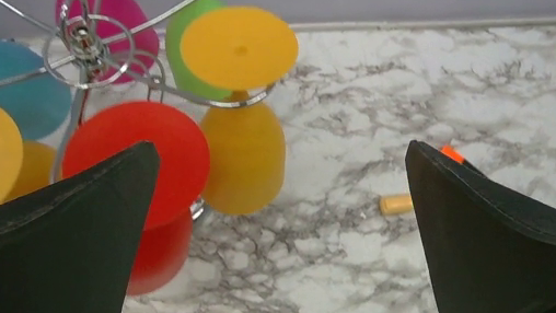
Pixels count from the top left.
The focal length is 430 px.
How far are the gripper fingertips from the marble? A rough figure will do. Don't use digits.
Seventeen inches
